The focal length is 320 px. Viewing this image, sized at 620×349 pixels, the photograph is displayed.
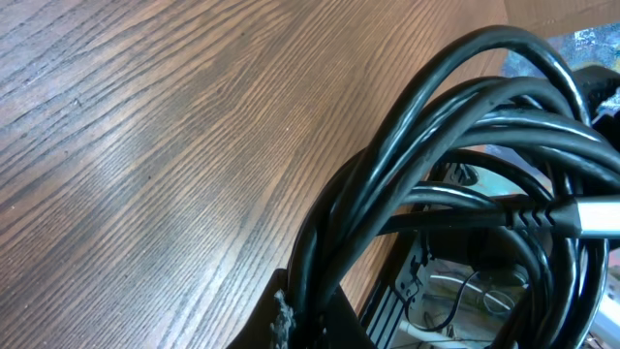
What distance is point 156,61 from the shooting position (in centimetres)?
22.2

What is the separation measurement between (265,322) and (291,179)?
24.4 centimetres

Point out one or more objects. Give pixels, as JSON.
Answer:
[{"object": "cables", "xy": [350, 213]}]

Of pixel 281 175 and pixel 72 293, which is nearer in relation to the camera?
pixel 72 293

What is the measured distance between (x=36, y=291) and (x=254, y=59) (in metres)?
0.22

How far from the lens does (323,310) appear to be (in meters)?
0.07

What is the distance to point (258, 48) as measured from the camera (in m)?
0.28

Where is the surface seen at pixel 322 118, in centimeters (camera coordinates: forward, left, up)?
(32.9, -1.2, 5.8)

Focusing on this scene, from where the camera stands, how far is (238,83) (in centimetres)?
26.5

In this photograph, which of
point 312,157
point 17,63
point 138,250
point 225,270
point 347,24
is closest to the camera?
point 17,63

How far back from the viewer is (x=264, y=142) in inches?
11.22

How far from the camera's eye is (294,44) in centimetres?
30.3

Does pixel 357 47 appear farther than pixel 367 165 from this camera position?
Yes

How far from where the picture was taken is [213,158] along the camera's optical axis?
0.831 ft

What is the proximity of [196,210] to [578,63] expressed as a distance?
0.84 meters

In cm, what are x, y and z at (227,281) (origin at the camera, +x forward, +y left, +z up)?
(26.5, 7.1, -9.0)

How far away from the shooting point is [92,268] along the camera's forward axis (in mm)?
202

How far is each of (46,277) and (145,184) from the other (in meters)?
0.08
